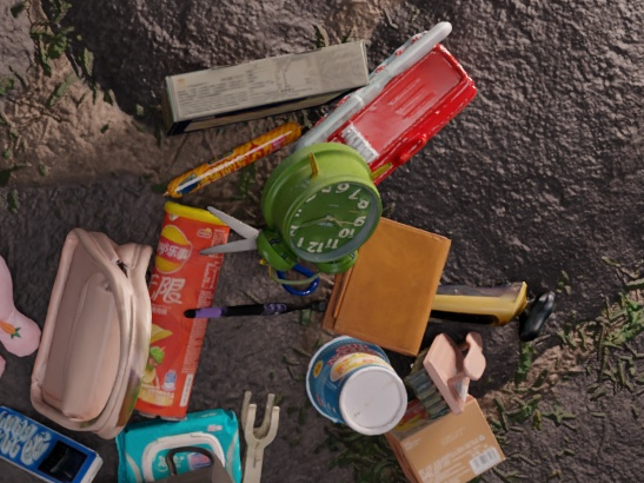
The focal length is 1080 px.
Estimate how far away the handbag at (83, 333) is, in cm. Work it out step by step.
Edges: (119, 244), (73, 431)
Physical size across the view ≈ 18.2 cm
Size in the image = √((119 − 73)² + (431 − 244)²) = 193 px
Depth = focal length × physical size / size in the image = 1080 × 18.2 / 193 = 101.8 cm
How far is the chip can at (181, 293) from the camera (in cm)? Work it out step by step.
Edges: (197, 208), (153, 417)
Physical size across the view ≈ 22.0 cm
Size in the image = √((197 − 153)² + (417 − 208)²) = 214 px
Depth = focal length × physical size / size in the image = 1080 × 22.0 / 214 = 111.0 cm
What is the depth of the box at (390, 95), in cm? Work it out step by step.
Edges: (302, 149), (439, 22)
Physical size across the view ≈ 19.0 cm
Size in the image = √((439 − 302)² + (149 − 22)²) = 187 px
Depth = focal length × physical size / size in the image = 1080 × 19.0 / 187 = 109.7 cm
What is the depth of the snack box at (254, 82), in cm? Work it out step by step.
Edges: (162, 106), (369, 68)
Physical size across the view ≈ 20.1 cm
Size in the image = √((369 − 162)² + (106 − 68)²) = 210 px
Depth = focal length × physical size / size in the image = 1080 × 20.1 / 210 = 103.4 cm
